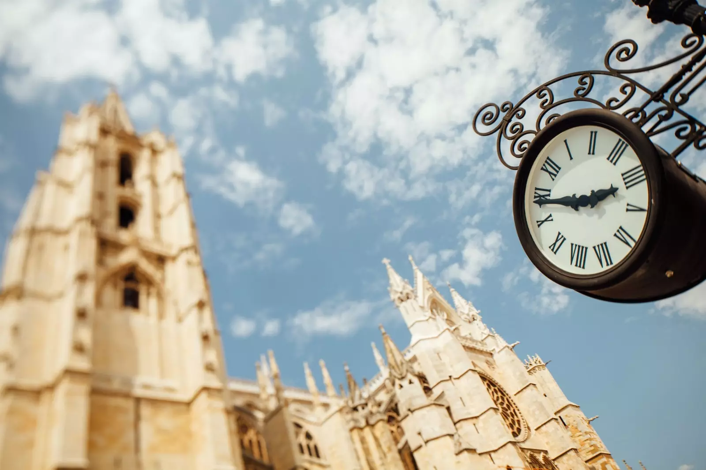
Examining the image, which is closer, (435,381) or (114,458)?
(114,458)

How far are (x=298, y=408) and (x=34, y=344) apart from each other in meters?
13.6

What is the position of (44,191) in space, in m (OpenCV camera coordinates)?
(-12.25, -1.74, 18.16)

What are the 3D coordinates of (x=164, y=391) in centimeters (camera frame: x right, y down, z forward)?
(-594, 493, 1441)

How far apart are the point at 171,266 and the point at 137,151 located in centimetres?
823

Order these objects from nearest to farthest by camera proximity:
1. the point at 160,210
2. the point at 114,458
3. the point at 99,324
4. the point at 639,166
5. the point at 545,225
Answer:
the point at 639,166 → the point at 545,225 → the point at 114,458 → the point at 99,324 → the point at 160,210

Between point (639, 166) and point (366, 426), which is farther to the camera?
point (366, 426)

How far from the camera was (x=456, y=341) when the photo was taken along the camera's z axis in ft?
77.5

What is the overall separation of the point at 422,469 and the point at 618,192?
18.0 meters

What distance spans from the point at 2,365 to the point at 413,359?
1914cm

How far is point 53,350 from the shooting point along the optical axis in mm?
13477

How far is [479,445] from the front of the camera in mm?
19359

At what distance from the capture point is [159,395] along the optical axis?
1410 centimetres

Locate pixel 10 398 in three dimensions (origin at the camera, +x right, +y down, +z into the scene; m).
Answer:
(-8.91, 4.25, 11.90)

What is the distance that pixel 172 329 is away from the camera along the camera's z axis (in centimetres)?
1644

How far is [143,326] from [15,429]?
4772 mm

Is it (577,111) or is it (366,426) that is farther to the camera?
(366,426)

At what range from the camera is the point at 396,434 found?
21703mm

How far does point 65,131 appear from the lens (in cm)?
2203

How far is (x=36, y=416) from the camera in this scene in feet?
39.6

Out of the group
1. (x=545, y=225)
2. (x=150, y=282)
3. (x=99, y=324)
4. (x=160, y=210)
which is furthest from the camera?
(x=160, y=210)

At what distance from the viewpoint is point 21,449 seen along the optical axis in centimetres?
1142

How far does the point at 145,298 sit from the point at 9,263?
14.3ft
